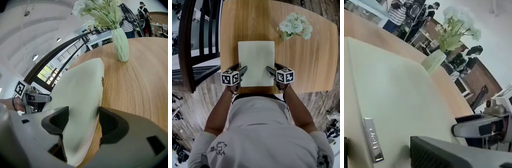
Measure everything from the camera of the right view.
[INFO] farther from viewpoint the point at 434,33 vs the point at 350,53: the point at 434,33
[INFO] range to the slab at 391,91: 11.7 cm
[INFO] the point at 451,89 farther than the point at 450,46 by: 43.4 cm
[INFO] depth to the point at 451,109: 53.5 cm
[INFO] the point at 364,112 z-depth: 7.9 cm
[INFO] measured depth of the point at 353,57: 9.7 cm
